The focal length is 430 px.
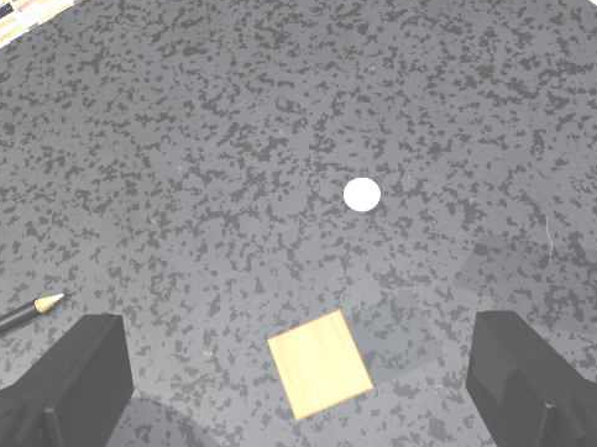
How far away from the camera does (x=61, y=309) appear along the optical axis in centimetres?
25.3

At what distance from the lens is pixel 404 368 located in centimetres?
22.0

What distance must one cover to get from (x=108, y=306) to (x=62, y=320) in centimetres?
2.8

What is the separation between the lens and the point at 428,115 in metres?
0.27

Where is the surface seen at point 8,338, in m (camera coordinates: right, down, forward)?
(-0.168, 0.067, 0.250)

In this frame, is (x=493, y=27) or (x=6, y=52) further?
(x=6, y=52)

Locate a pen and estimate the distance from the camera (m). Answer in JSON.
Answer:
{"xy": [17, 317], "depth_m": 0.244}

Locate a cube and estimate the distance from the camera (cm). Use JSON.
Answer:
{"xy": [319, 364], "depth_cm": 19.1}

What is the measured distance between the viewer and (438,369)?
0.22m

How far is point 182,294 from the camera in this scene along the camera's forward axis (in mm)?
247

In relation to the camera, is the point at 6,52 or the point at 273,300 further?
the point at 6,52

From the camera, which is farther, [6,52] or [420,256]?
[6,52]

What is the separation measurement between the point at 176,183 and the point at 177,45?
111 millimetres

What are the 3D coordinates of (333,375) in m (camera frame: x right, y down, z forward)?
(0.015, 0.067, 0.188)

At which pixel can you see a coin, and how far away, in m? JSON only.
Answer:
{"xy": [361, 194], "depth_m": 0.253}

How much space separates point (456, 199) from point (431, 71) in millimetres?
90

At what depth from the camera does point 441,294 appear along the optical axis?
9.06 inches

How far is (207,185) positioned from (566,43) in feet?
0.80

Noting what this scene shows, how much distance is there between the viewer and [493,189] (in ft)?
0.81

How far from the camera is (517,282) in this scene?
22.8 centimetres
